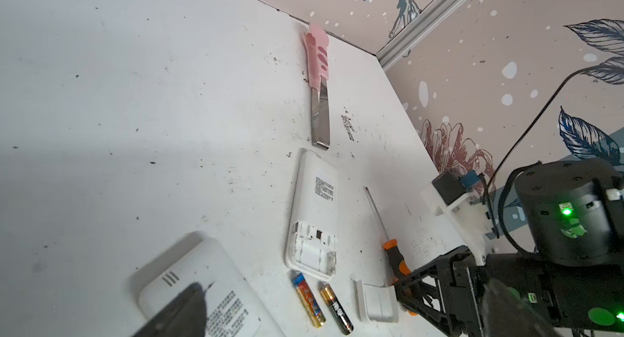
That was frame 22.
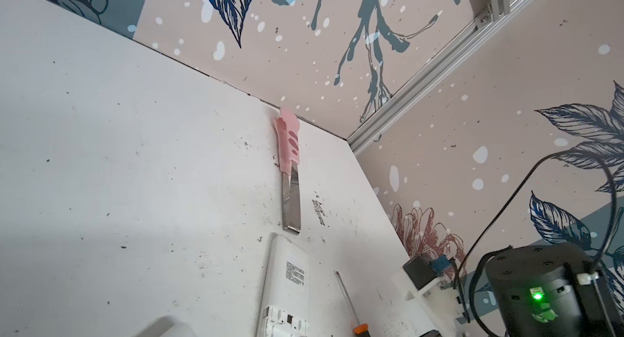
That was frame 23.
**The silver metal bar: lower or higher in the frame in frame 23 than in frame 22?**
lower

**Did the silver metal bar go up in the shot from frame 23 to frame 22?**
yes

